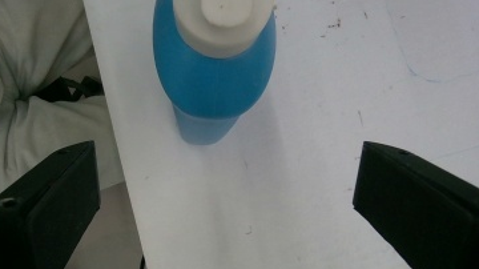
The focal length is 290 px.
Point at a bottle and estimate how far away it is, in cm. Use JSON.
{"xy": [214, 24], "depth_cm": 8.6}
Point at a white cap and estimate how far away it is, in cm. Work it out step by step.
Location: (224, 5)
Edges: (176, 17), (268, 17)
Size in pixels = 268 - 176 = 92 px
Physical size ≈ 2.9 cm
Distance from the camera = focal length * physical size / size in pixels = 290 * 2.9 / 92 = 9.1 cm
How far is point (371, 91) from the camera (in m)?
0.288
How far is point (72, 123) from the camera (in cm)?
41.4
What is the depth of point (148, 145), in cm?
27.7
